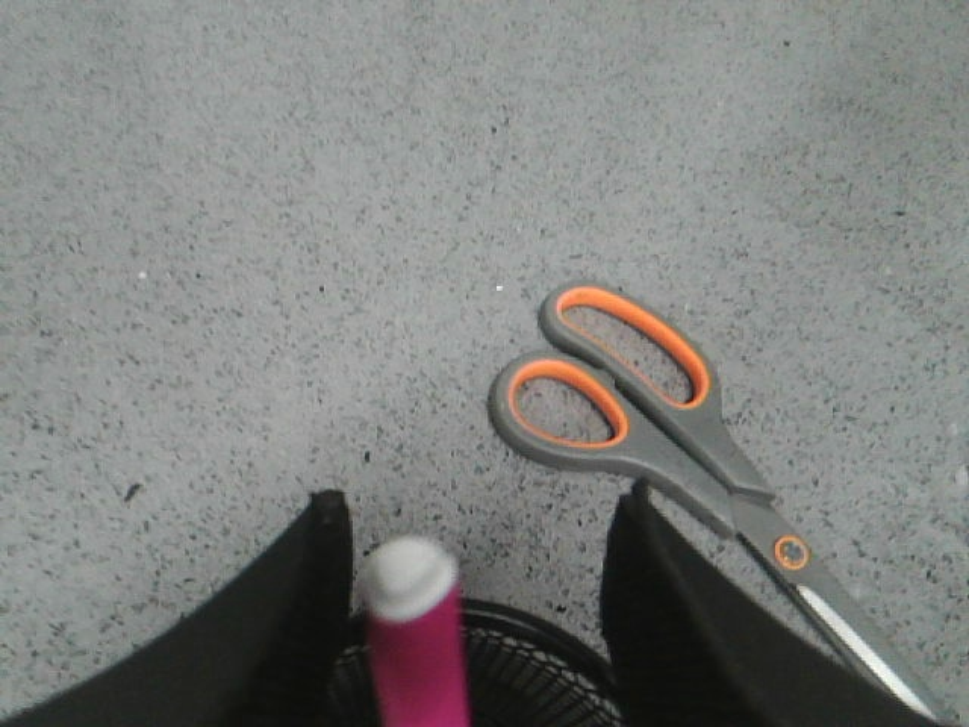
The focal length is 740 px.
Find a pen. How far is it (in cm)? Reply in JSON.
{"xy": [412, 638], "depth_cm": 12.0}
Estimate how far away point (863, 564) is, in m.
0.253
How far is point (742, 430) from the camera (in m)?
0.277
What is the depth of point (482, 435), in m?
0.264
